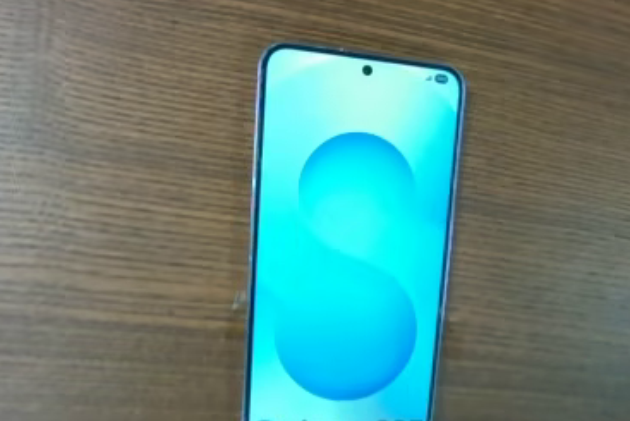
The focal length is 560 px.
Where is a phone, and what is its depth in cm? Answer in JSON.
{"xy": [357, 110], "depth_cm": 18.9}
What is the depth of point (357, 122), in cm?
18.9
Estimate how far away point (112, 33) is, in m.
0.177
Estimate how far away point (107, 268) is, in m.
0.187
